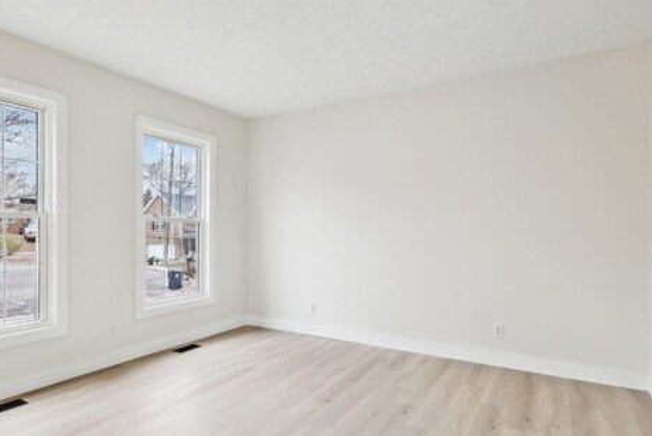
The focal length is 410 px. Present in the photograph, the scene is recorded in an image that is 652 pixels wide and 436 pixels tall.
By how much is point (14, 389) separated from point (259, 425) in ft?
6.25

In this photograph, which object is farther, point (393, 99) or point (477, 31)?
point (393, 99)

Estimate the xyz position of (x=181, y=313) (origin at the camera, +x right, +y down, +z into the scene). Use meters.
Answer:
(-1.56, 1.03, 4.33)

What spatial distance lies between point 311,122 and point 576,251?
3.00 metres

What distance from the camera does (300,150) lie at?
4939mm

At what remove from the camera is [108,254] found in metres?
3.60

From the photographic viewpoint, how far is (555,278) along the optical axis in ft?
11.6

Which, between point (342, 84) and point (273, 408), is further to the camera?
point (342, 84)

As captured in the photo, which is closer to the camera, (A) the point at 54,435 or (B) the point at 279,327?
(A) the point at 54,435

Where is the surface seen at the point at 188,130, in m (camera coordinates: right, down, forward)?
(-1.51, -0.95, 4.43)

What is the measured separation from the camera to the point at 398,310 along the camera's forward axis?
4.26m

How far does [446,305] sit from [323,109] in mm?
2554

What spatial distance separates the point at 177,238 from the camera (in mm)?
4449

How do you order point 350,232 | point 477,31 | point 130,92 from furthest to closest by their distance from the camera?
1. point 350,232
2. point 130,92
3. point 477,31

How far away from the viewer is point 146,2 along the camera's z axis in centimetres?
256

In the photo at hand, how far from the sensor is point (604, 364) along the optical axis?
3.35 meters

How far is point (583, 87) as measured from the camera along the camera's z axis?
11.4ft

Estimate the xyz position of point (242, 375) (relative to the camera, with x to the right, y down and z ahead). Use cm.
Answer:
(-71, 133, 340)

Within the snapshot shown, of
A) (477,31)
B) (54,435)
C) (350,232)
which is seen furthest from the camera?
(350,232)

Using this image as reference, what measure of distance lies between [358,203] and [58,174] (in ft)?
9.29

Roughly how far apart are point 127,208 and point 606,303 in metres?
4.20

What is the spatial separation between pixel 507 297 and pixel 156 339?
11.1ft

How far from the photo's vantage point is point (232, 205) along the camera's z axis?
5.11 metres
